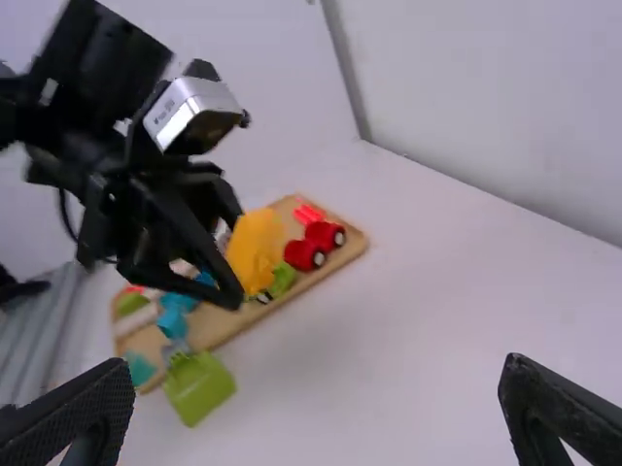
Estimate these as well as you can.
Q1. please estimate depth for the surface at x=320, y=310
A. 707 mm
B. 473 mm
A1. B

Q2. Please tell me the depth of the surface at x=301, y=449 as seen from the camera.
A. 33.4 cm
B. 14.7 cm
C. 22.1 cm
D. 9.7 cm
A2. A

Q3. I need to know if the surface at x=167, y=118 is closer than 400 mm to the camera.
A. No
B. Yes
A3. B

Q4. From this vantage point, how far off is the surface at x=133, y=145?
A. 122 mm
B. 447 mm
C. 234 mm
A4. C

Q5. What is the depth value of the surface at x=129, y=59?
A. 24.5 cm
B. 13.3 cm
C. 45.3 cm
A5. A

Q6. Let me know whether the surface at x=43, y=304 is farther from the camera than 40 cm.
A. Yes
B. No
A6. A

